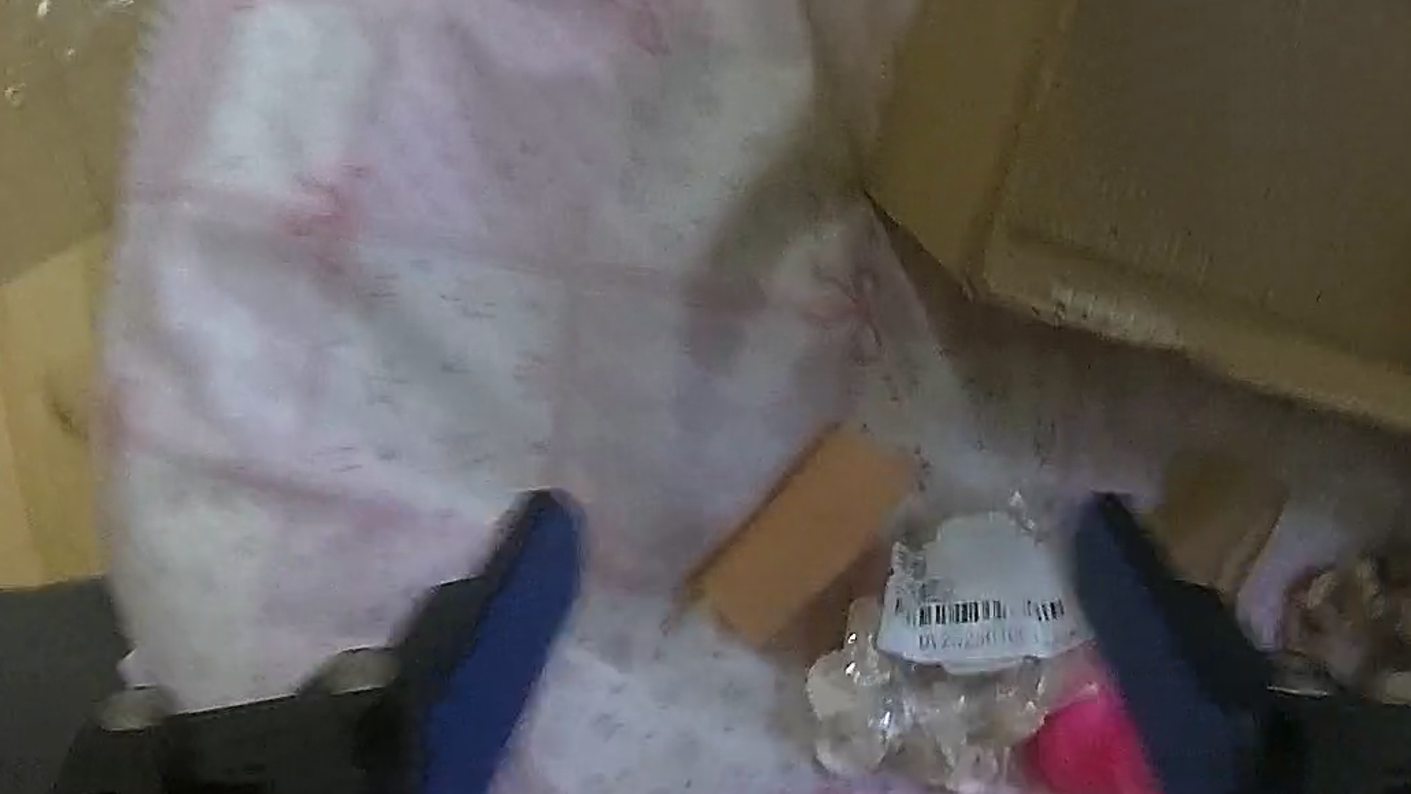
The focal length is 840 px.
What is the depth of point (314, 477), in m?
0.16
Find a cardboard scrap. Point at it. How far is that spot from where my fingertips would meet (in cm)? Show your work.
Where the fingertips would meet: at (823, 495), depth ≈ 13.1 cm
Cardboard scrap: at (816, 529), depth ≈ 17.9 cm
Forward = object depth − fingertip depth = 17.9 − 13.1 = 4.8 cm
Right of the fingertips ≈ -0.2 cm
Down from the fingertips ≈ 2.1 cm
Total distance = √(forward² + right² + down²) = √(4.8² + (-0.2)² + 2.1²) = 5.2 cm
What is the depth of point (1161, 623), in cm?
8.3
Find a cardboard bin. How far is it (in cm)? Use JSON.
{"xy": [1340, 52], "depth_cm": 22.2}
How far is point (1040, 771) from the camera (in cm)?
18.7
